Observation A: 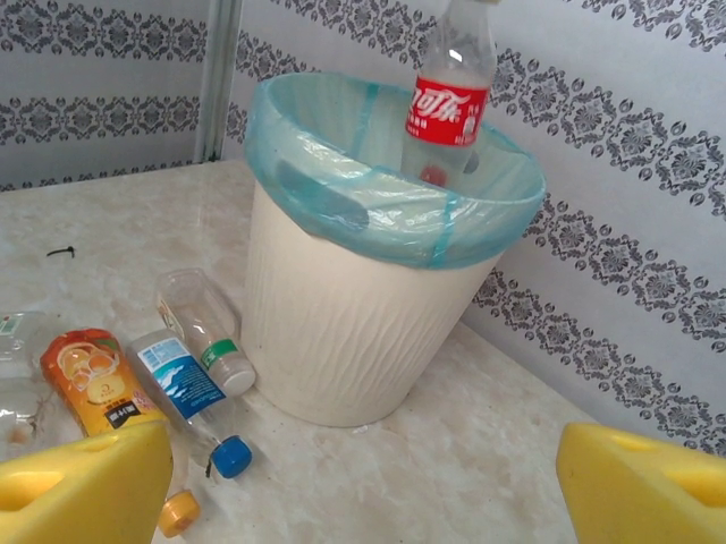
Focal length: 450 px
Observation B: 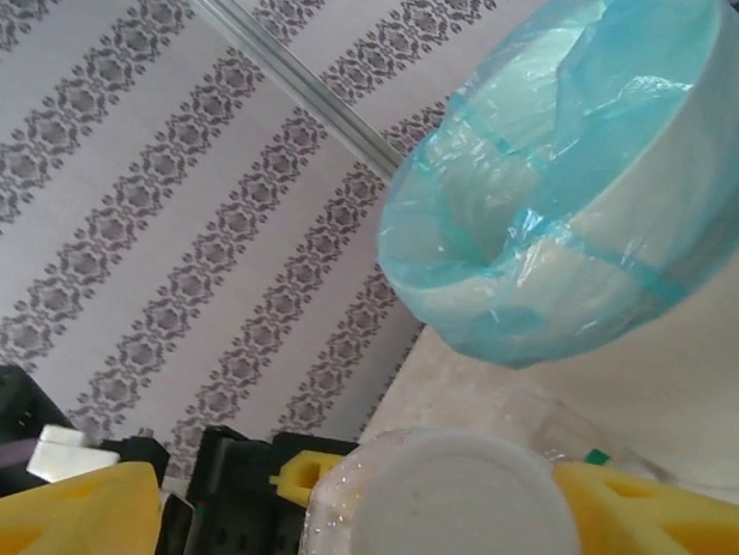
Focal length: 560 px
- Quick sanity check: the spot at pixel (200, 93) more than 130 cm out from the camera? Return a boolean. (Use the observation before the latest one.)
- false
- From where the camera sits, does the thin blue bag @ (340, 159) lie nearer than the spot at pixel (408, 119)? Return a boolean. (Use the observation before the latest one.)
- true
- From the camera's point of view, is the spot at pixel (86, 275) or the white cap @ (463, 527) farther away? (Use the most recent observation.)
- the spot at pixel (86, 275)
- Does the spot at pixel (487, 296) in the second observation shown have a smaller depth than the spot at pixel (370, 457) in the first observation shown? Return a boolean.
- true
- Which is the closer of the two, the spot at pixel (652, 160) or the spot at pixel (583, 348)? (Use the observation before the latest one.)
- the spot at pixel (652, 160)
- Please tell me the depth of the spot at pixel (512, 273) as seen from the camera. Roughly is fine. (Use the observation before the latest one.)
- 65 cm
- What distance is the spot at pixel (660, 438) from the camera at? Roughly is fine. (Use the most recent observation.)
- 38 cm
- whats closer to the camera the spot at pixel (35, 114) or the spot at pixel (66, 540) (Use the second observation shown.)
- the spot at pixel (66, 540)
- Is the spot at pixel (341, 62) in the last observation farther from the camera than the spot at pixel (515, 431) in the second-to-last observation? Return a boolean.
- true
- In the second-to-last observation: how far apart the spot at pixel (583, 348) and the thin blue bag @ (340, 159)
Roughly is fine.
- 49 cm
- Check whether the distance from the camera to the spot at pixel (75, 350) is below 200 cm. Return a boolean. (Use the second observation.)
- true
